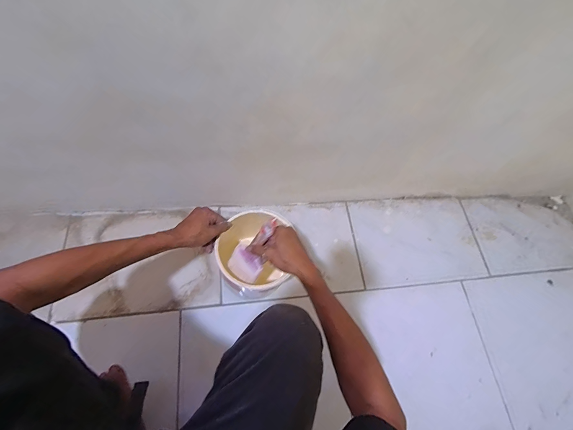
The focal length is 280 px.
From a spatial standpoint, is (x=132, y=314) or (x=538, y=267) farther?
(x=538, y=267)

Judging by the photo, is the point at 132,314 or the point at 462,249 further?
the point at 462,249

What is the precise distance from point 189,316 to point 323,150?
0.52 m

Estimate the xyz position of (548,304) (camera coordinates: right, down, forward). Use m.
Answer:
(0.728, 0.247, 0.776)

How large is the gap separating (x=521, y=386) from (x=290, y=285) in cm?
60.7

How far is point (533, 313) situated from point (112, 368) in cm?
109.2

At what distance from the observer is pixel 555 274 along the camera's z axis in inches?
31.76

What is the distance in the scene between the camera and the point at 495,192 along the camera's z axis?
911mm

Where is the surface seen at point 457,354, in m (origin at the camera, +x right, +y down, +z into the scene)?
(0.431, 0.353, 0.705)

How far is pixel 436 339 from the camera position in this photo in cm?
71.1

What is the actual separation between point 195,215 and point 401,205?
632 millimetres

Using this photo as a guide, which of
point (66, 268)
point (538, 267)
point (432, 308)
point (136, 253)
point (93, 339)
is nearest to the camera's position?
point (66, 268)

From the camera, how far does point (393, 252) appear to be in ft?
2.67

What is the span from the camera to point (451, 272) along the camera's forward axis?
0.79 meters

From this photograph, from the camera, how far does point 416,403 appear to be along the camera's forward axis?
66.0cm

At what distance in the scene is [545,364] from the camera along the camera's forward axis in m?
0.70

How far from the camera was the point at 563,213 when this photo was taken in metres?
0.90

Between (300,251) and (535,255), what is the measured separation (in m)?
0.78

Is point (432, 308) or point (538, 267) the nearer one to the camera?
point (432, 308)

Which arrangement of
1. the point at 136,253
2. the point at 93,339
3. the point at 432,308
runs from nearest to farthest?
the point at 136,253, the point at 93,339, the point at 432,308

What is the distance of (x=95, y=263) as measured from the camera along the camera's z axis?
1.369ft

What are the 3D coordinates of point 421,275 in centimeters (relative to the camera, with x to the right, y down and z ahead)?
(37.9, 16.9, 78.3)

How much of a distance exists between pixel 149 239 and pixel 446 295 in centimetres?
74.7
